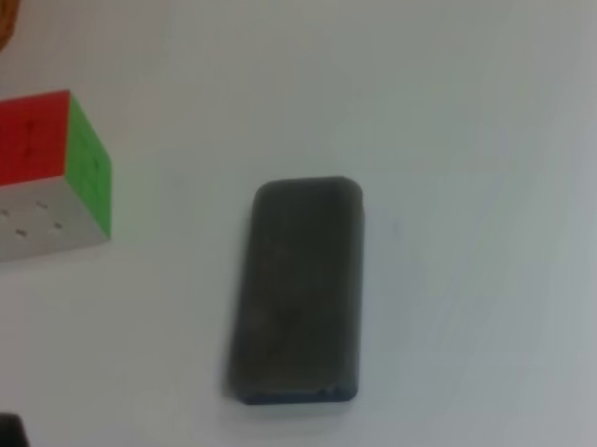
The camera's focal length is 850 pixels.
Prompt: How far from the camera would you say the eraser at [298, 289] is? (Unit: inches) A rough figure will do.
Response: approximately 14 in

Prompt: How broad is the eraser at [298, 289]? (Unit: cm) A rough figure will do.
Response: approximately 5 cm

